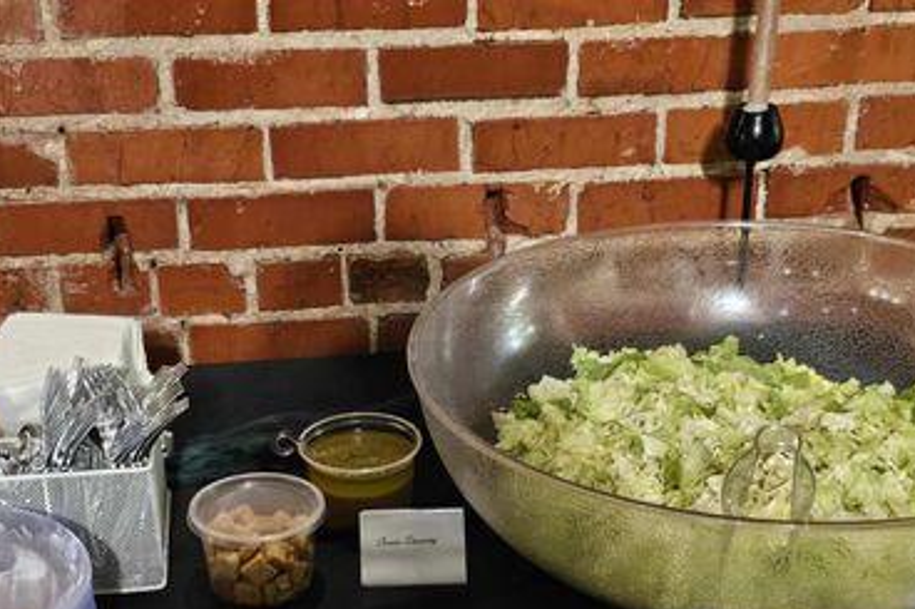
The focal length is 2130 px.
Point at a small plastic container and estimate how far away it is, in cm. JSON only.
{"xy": [359, 463], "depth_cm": 178.5}
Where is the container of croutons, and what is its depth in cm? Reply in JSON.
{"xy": [259, 535], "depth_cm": 165.5}
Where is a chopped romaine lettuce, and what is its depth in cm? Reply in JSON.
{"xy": [724, 413], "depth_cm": 171.8}
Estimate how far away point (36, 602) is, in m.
1.567
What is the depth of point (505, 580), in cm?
172.3
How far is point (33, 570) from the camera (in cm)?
158.7
